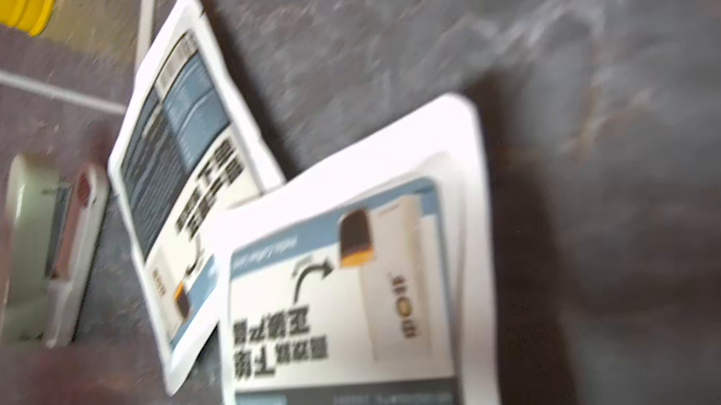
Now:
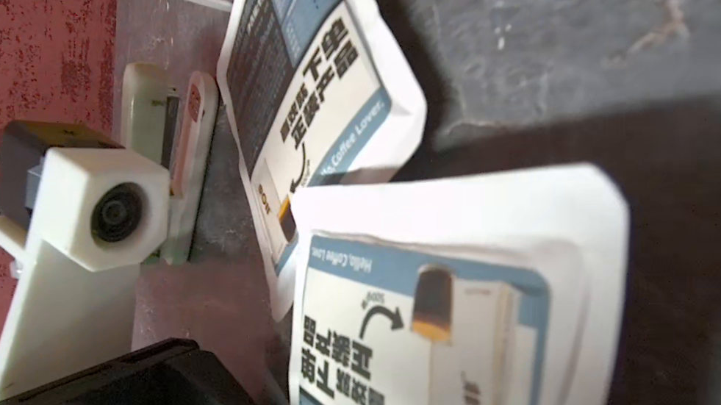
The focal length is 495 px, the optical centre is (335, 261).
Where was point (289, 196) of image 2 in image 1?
[185, 280]
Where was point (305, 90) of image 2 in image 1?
[198, 192]
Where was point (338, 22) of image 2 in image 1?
[226, 141]
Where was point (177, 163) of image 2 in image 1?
[63, 248]
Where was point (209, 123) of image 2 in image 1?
[99, 211]
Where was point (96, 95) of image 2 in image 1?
out of view
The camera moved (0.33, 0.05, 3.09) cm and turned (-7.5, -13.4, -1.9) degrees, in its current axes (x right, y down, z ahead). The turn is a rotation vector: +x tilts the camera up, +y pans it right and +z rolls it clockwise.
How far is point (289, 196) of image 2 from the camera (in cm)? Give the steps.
Same point in image 1: (185, 280)
Lens distortion: small
Without the rotation = (185, 280) rotated by (7.5, 13.4, 1.9) degrees = (305, 212)
Parallax in x = 305 - 289 = 16 px
Pixels from centre = 305 - 335 = -30 px
Depth = (focal length × move right - pixels from centre × move ahead) / parallax = (495 × 0.33 - (-30) × 3.09) / 16 = (163.35 - (-92.7)) / 16 = 256.05 / 16 = 16.0 cm
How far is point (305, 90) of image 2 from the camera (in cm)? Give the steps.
Same point in image 1: (198, 192)
Lens distortion: small, but non-square pixels can throw off triangulation
Depth ≈ 15.3 cm
